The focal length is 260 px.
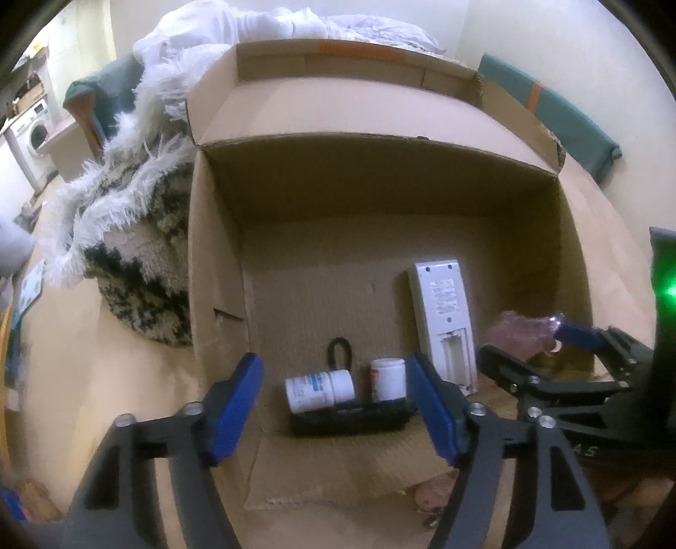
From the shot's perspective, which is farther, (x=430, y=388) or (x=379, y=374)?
(x=379, y=374)

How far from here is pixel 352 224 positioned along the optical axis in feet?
0.73

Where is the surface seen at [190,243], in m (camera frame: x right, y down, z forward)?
(-0.063, -0.019, 0.100)

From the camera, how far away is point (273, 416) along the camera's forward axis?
180 mm

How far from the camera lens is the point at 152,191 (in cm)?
15.5

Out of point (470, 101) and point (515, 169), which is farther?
point (470, 101)

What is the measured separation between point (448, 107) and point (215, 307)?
0.848 ft

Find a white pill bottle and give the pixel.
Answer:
[319,388]

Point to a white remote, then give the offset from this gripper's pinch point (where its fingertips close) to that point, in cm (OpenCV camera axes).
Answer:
(445, 312), offset (9.0, -1.4, 6.8)

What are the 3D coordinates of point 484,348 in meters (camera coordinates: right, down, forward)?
(0.091, 0.037, 0.136)

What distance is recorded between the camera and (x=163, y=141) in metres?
0.15

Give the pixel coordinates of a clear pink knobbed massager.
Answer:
(519, 330)

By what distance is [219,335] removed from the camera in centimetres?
12.2

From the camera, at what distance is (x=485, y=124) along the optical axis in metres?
0.18

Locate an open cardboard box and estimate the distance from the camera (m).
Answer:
(220,262), 0.139 m

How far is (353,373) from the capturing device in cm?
19.9

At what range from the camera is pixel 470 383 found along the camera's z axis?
0.19 m

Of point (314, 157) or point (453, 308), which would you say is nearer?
point (314, 157)

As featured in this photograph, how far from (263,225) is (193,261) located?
11.7cm

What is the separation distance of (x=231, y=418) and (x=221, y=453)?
0.01 metres

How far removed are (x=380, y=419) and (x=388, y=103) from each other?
235 mm
